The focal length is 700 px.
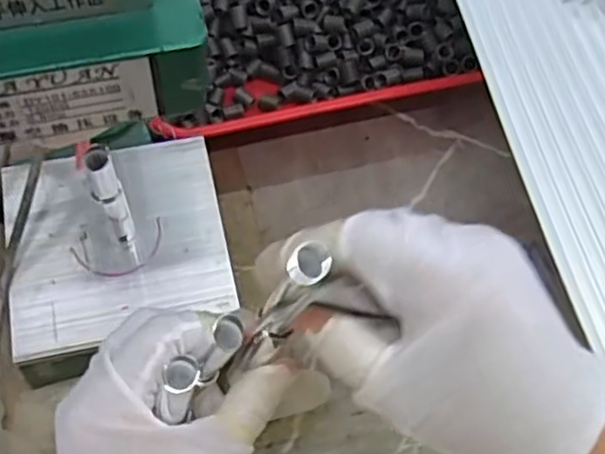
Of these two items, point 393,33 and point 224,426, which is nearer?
point 224,426

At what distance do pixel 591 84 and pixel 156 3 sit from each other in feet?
1.120

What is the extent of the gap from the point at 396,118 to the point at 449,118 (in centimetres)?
4.1

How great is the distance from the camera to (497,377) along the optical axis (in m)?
0.223

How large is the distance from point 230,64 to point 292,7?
58 mm

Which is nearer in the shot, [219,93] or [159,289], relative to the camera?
[159,289]

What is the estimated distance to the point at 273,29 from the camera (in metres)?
0.478

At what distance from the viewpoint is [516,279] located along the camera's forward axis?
0.236m

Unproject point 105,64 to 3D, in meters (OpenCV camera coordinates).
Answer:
(-0.055, -0.045, 0.191)

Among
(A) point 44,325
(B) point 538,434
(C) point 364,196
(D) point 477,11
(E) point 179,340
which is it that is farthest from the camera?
(C) point 364,196

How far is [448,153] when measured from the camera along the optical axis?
49.3 centimetres

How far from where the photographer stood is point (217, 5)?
475 mm

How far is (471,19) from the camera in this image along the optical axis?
0.404 metres

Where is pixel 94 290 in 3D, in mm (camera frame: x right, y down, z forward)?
(-113, 34, 374)

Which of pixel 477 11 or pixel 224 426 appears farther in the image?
pixel 477 11

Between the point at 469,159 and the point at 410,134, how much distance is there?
0.045 m

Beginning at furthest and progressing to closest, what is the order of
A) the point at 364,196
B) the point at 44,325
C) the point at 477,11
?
the point at 364,196
the point at 477,11
the point at 44,325

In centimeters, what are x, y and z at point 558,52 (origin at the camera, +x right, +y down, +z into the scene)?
(16.3, -11.1, 44.8)

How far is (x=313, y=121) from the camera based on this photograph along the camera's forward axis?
0.498m

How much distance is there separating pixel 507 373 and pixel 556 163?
20.5 centimetres

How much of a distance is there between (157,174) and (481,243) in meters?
0.230

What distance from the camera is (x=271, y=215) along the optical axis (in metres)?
0.462

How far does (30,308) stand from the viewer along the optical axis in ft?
1.196
